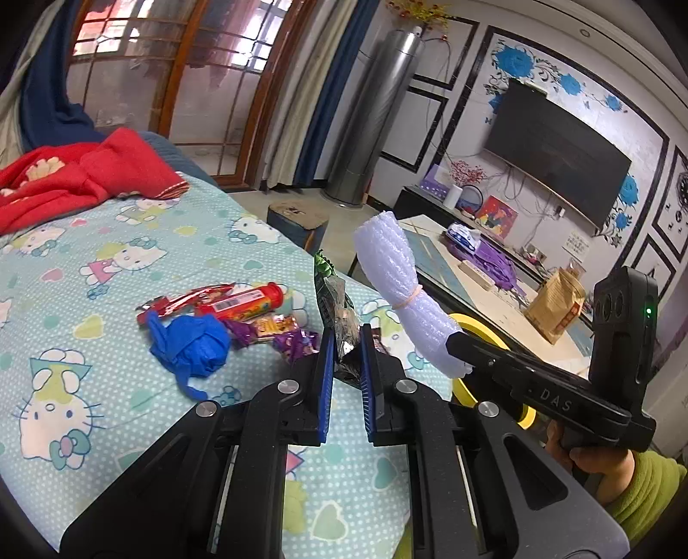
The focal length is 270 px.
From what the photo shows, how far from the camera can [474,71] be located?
1.629 m

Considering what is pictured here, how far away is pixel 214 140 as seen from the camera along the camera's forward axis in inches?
63.95

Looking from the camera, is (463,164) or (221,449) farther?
(463,164)

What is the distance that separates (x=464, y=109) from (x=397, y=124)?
0.673m

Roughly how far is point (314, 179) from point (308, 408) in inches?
100.50

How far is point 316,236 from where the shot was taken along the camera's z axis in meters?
1.360

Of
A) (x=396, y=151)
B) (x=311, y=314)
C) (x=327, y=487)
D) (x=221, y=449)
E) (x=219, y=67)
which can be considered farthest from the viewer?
(x=396, y=151)

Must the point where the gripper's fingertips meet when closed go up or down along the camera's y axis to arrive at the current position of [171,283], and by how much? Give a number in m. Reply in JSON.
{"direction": "up", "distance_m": 0.024}

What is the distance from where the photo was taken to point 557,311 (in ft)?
2.382

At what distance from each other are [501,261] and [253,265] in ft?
3.763

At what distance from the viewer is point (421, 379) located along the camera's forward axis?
0.867 feet

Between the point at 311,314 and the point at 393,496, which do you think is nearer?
the point at 393,496

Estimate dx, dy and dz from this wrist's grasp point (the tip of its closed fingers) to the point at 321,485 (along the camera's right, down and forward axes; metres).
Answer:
(-0.016, 0.118, 0.015)

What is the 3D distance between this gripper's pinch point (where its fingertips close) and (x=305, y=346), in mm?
101

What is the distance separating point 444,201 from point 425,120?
835 mm

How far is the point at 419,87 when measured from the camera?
1.966 m

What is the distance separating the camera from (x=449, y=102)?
1883 mm

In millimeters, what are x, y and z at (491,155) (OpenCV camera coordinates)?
(1246, -1001, 1814)

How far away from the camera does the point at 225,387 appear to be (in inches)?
7.45

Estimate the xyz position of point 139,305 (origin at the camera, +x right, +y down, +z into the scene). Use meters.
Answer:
(-0.208, 0.032, 0.209)

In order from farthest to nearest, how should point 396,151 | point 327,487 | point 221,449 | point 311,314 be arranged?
point 396,151 > point 311,314 > point 327,487 > point 221,449

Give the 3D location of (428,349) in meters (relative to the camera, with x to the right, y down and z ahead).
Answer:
(0.065, 0.058, 0.191)

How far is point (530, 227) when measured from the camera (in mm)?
1783

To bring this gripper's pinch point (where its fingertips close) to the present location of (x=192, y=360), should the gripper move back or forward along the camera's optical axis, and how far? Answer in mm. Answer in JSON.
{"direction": "forward", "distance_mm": 39}

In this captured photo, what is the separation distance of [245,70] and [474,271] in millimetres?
1965

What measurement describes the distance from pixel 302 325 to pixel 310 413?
21.8 cm
